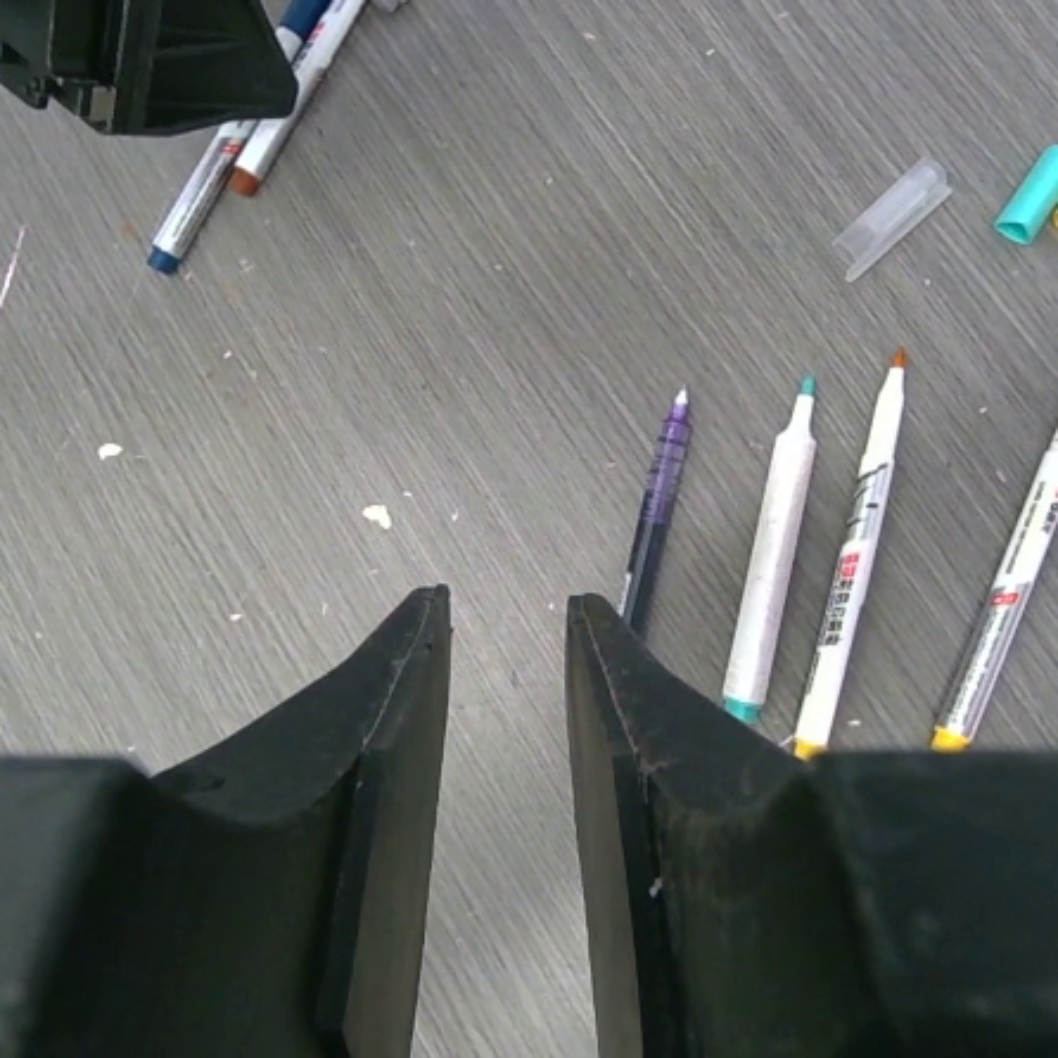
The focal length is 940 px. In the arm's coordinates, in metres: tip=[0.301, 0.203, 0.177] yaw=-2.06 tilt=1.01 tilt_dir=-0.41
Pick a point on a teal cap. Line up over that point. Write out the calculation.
Teal cap: at (1056, 169)
Where the gripper would land: (572, 619)
Gap right in the image ≈ 0.155 m
Gap up in the image ≈ 0.139 m
Image right, in the arm's axes = (cos(yaw), sin(yaw)) = (cos(-2.06), sin(-2.06)) = (-0.470, -0.883)
Image up, in the arm's axes = (-sin(yaw), cos(yaw)) = (0.883, -0.470)
Move = gap right × image right + gap up × image up = 0.155 × (-0.470, -0.883) + 0.139 × (0.883, -0.470) = (0.050, -0.202) m
Goal = tip + move = (0.301, 0.203) + (0.050, -0.202) = (0.351, 0.001) m
Length of the move = √(0.050² + (-0.202)²) = 0.208 m
Lined up before the move (within 0.02 m)? 0.208 ≥ 0.02, so no
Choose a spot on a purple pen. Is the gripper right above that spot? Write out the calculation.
Purple pen: at (660, 499)
Where the gripper would land: (572, 619)
Gap right in the image ≈ 0.029 m
Gap up in the image ≈ 0.038 m
Image right, in the arm's axes = (cos(yaw), sin(yaw)) = (cos(-2.06), sin(-2.06)) = (-0.470, -0.883)
Image up, in the arm's axes = (-sin(yaw), cos(yaw)) = (0.883, -0.470)
Move = gap right × image right + gap up × image up = 0.029 × (-0.470, -0.883) + 0.038 × (0.883, -0.470) = (0.020, -0.043) m
Goal = tip + move = (0.301, 0.203) + (0.020, -0.043) = (0.321, 0.160) m
Length of the move = √(0.020² + (-0.043)²) = 0.047 m
Lined up (within 0.02 m)? 0.047 ≥ 0.02, so no
